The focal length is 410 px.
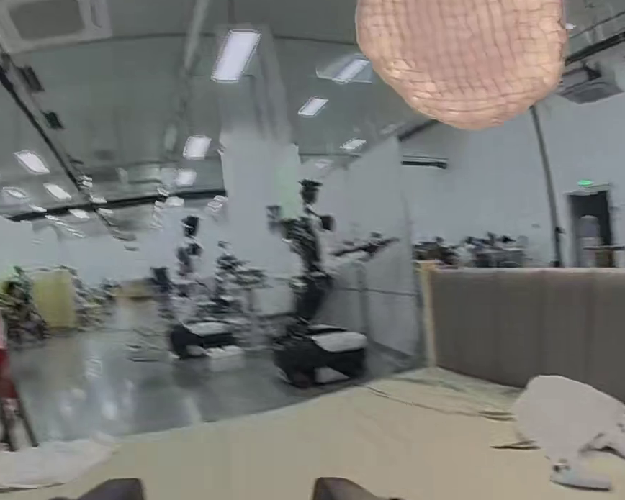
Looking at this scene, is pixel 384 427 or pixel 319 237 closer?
pixel 384 427

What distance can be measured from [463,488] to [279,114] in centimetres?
683.0

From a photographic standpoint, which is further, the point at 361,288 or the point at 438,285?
the point at 361,288

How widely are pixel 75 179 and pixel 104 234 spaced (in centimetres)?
145.1

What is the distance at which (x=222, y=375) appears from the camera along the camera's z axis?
3436 millimetres

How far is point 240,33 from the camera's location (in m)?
4.033

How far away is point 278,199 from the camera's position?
260.47 inches

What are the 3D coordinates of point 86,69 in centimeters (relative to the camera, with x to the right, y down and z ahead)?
(-382.4, -339.3, 611.8)

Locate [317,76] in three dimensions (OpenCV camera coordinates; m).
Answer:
(0.205, -3.544, 7.985)

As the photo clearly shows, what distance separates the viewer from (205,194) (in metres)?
7.859

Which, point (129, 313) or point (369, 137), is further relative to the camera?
point (369, 137)

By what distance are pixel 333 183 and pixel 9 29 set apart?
3506mm

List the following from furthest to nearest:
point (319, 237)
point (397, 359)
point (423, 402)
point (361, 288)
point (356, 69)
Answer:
1. point (356, 69)
2. point (361, 288)
3. point (397, 359)
4. point (319, 237)
5. point (423, 402)

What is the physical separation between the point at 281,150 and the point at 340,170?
287.7 cm

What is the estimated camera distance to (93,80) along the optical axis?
252.88 inches

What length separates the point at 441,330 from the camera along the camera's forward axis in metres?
1.413

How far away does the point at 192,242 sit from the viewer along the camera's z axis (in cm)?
426.7

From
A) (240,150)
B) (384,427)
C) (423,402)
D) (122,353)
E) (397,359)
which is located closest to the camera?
(384,427)

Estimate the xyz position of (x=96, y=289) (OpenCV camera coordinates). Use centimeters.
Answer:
(-391.0, 66.1, 670.0)

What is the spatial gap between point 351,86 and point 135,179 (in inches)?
197.85

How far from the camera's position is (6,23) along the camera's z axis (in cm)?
247.8

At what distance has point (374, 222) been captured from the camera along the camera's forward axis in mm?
3654

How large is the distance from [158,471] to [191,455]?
10.7 cm
